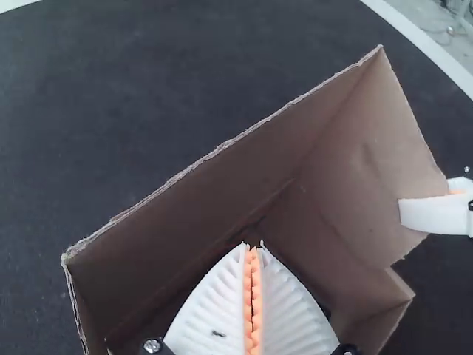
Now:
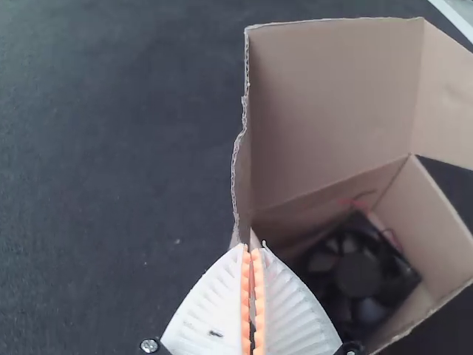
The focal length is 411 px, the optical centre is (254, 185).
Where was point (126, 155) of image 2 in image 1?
[14, 207]
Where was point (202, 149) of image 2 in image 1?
[83, 192]
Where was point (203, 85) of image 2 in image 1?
[87, 121]
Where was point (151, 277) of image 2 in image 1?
[43, 333]
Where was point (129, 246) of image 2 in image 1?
[21, 302]
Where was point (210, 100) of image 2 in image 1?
[92, 136]
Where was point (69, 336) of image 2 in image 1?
out of view
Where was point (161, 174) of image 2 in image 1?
[45, 224]
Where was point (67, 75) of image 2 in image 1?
out of view
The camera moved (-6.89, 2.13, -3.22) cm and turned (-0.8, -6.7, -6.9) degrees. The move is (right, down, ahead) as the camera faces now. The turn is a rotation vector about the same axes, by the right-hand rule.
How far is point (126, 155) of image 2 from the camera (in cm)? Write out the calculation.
In image 1: (14, 207)
Lens distortion: too large to triangulate
Depth by eye ~ 39.8 cm
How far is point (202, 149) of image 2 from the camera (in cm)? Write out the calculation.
In image 1: (83, 192)
Lens distortion: too large to triangulate
Depth by eye ~ 42.0 cm
